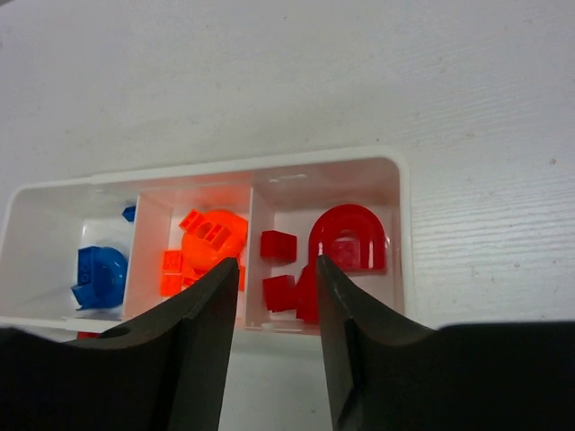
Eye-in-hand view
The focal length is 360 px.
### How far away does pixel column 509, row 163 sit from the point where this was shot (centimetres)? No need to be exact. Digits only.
21

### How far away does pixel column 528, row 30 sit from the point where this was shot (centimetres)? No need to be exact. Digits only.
22

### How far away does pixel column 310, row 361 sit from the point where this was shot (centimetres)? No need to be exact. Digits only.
22

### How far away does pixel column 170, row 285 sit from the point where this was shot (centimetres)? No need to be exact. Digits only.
26

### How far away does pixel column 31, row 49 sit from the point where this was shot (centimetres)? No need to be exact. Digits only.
40

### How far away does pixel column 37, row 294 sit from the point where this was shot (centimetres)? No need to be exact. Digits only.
27

